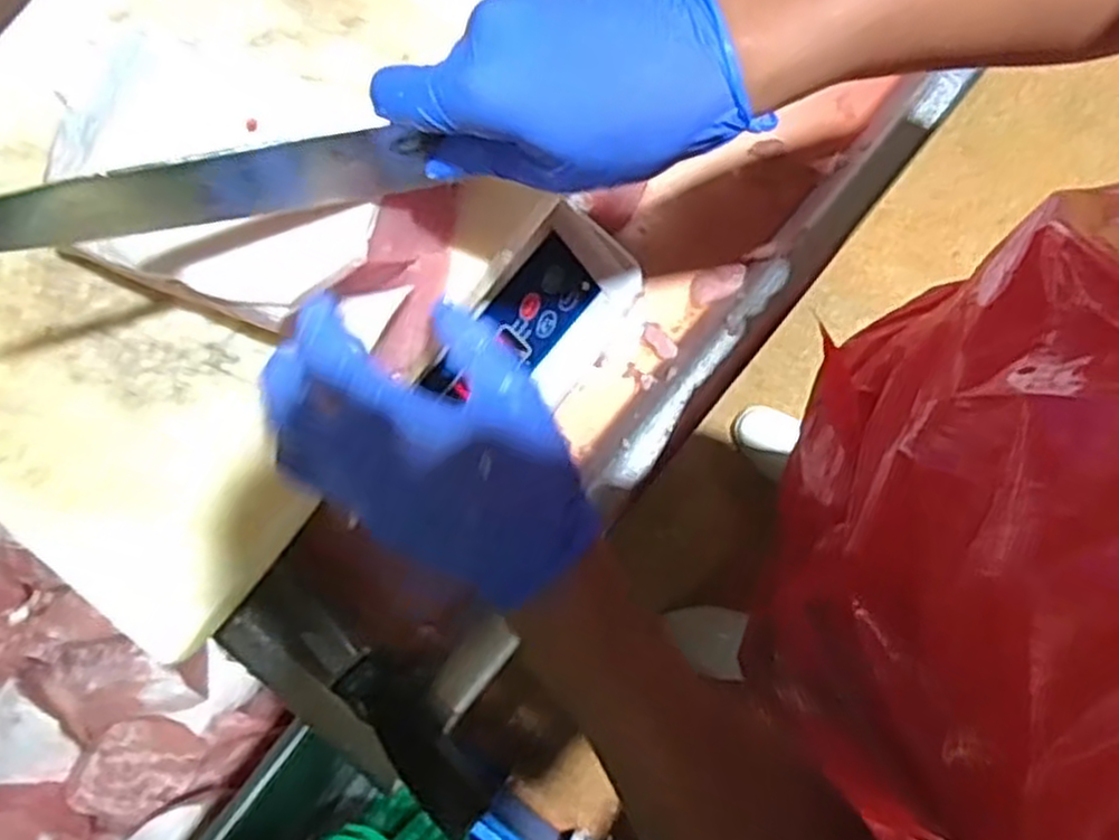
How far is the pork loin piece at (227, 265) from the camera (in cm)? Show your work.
Opposite edges: (54, 132), (451, 263)
True size ≈ 19.8 cm
Size in pixels = √((451 − 54)² + (263 − 132)²) = 418 px
Focal length ≈ 870 px
Distance from the camera = focal length × true size / size in pixels = 870 × 19.8 / 418 = 41.2 cm
